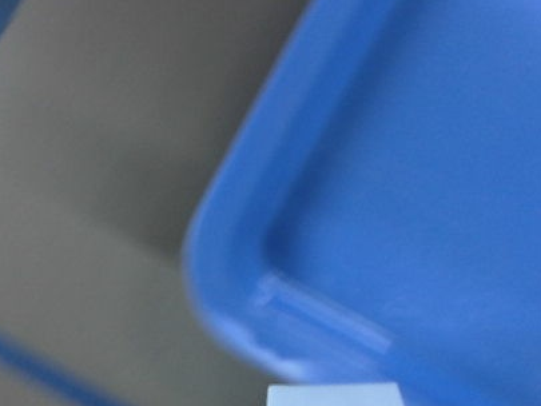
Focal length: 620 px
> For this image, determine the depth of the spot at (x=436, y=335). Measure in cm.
About 24.2 centimeters
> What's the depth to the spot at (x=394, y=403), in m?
About 0.144 meters
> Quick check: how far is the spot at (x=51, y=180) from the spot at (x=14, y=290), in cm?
About 4.6 centimeters
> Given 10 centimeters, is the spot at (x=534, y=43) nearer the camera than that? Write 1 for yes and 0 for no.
0
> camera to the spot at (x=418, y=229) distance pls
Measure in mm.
About 242 millimeters
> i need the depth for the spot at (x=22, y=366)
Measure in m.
About 0.246 meters
